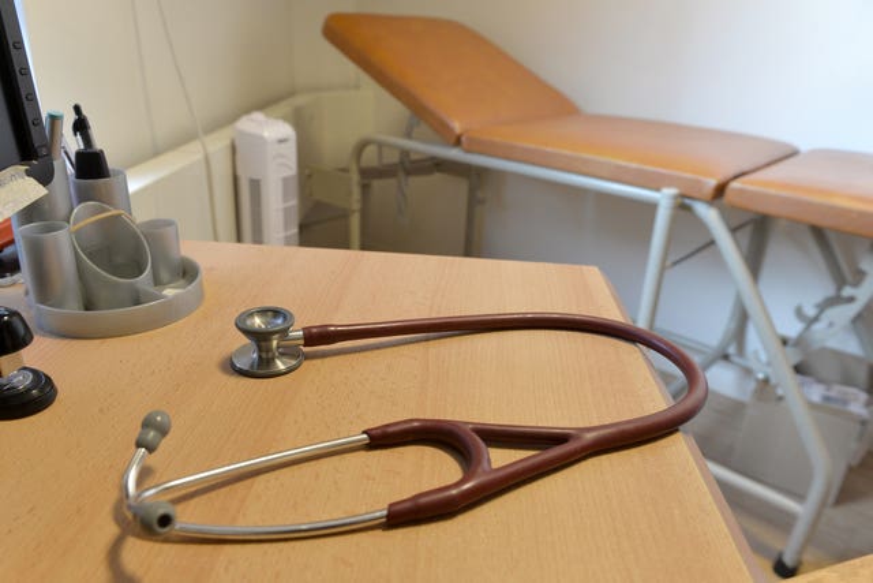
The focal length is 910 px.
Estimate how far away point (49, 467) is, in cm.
56.1
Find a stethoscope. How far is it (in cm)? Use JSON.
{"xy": [450, 434], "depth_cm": 59.3}
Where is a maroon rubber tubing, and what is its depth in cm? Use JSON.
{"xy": [513, 433], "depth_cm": 59.2}
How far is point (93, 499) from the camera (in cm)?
54.2
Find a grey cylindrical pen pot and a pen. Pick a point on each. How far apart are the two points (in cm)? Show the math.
Grey cylindrical pen pot: at (111, 257), depth ~ 73.4 cm
Pen: at (87, 150), depth ~ 72.5 cm
Gap in the image plane ~ 8.6 cm
Depth gap = 73.4 - 72.5 = 0.9 cm
Distance = sqrt(gap in the image plane**2 + depth gap**2) = sqrt(8.6**2 + 0.9**2) = 8.6 cm
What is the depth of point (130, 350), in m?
0.68
